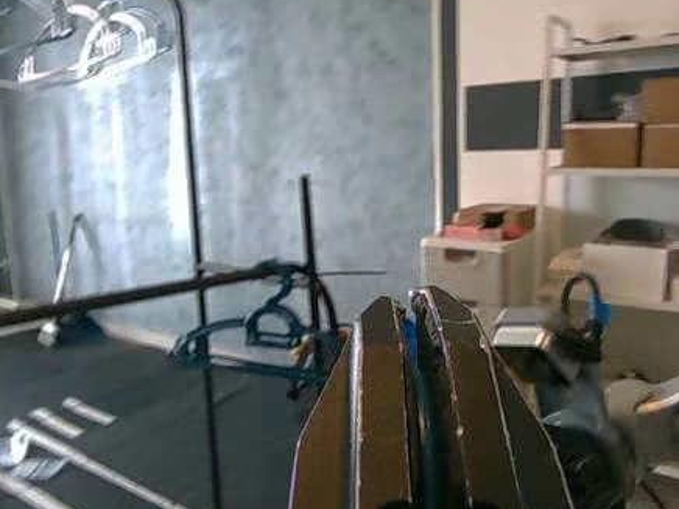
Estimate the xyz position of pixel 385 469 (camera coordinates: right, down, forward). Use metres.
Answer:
(0.005, 0.023, 0.069)

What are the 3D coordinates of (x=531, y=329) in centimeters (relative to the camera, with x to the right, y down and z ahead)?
(10.1, 3.9, 32.9)

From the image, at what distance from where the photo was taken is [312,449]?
71mm

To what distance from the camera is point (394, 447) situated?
70 mm

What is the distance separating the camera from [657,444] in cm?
35.9

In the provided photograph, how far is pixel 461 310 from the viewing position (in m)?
0.095

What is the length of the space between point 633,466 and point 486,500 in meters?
0.330

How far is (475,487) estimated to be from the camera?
0.219ft

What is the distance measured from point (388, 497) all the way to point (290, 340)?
81.0 centimetres

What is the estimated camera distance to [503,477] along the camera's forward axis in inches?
2.68

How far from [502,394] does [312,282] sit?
0.833 meters

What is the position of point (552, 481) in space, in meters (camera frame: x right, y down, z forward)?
(0.023, 0.025, 0.070)

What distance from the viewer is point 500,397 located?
0.078 m

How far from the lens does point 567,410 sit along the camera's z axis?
0.334 metres

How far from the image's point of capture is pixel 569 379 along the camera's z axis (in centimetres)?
33.1

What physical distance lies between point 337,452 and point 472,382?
0.063 ft
